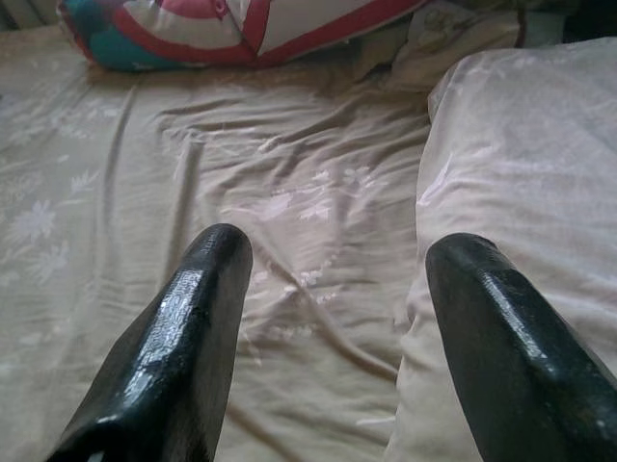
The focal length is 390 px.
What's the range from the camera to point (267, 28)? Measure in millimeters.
738 mm
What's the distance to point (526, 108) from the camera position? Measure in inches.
18.0 in
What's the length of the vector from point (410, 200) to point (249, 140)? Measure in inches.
12.2 in
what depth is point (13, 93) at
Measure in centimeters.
92.4 cm
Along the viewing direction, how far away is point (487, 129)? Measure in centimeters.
45.2 cm
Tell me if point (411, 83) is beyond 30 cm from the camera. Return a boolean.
true
